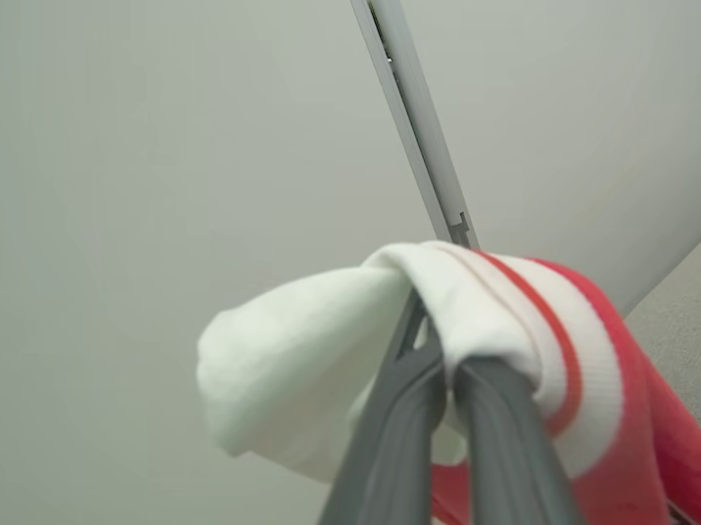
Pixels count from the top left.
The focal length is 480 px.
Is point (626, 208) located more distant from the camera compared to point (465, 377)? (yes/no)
yes

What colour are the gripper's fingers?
The gripper's fingers are dark grey.

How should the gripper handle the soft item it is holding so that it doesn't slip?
Keep a firm pinch on a thick fold and move it slowly.

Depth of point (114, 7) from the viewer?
52.7 centimeters

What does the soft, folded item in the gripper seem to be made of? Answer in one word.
Fabric

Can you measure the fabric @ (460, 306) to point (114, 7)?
57.7 centimeters

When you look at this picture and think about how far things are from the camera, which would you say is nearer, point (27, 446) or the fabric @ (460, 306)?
the fabric @ (460, 306)

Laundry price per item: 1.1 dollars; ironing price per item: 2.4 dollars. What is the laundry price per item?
The laundry price is 1.1 dollars per item.

